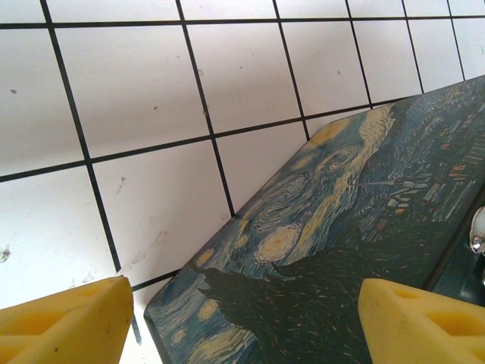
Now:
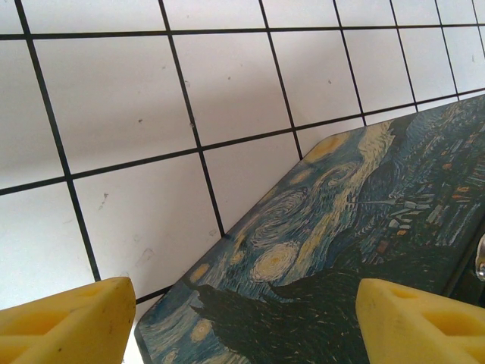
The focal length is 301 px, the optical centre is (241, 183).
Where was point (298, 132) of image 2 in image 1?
[307, 121]
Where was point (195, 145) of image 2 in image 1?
[207, 133]
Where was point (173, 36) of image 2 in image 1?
[187, 26]
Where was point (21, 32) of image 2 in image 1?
[43, 21]
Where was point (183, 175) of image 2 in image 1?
[196, 161]
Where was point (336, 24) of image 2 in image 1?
[346, 15]
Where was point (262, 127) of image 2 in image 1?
[273, 115]
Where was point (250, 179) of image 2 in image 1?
[261, 166]
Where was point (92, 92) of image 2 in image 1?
[110, 79]
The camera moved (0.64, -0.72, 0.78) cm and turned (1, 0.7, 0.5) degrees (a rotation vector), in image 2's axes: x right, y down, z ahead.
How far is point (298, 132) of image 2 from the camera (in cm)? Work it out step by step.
Match in image 1: (307, 121)
Lens distortion: small
Corrected for the turn = (307, 121) rotated by (-1, -0.7, -0.5) degrees = (302, 126)
Shift in y = 126 - 132 = -6 px, too small to triangulate
Estimated depth: about 29.7 cm
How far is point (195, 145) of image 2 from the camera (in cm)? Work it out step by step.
Match in image 1: (207, 133)
Lens distortion: small
Corrected for the turn = (207, 133) rotated by (-1, -0.7, -0.5) degrees = (203, 139)
Shift in x = 203 - 195 = 8 px, too small to triangulate
Estimated depth: about 25.0 cm
